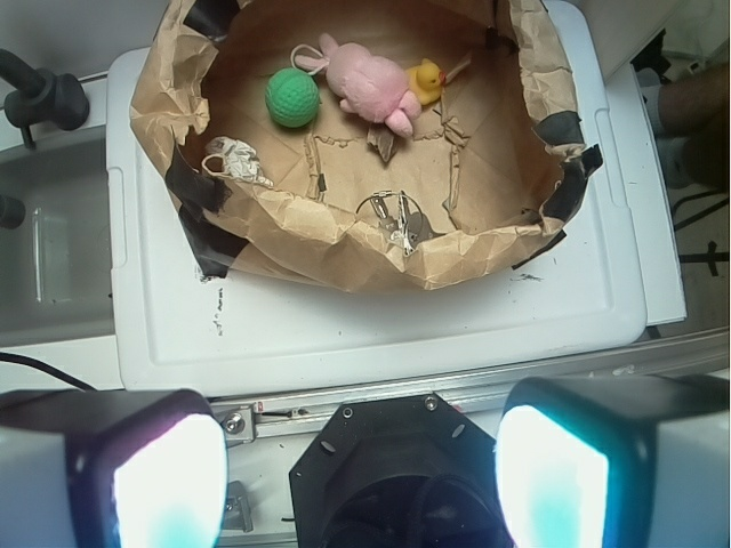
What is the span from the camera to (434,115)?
0.295 m

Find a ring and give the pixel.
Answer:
[394,218]

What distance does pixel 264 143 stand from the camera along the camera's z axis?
0.297m

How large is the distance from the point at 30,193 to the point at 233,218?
33.1 cm

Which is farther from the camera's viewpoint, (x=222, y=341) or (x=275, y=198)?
(x=222, y=341)

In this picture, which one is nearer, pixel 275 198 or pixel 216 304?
pixel 275 198

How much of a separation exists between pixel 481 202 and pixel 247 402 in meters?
0.236

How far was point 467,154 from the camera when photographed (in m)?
0.292

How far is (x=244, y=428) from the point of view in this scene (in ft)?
0.908

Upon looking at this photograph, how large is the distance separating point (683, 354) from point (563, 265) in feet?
0.432

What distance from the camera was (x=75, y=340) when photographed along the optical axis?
314 mm

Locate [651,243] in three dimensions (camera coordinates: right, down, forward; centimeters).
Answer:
(25.4, -3.0, 29.7)

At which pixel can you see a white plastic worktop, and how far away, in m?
[377, 331], 0.286 m

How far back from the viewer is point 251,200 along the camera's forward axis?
0.583ft

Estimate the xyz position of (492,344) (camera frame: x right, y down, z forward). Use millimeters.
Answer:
(111, 50, 286)

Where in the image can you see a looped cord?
(297,50)

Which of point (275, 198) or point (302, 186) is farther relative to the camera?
point (302, 186)

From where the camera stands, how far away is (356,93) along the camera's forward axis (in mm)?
263

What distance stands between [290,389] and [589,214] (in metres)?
0.277

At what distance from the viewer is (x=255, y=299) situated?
0.958ft
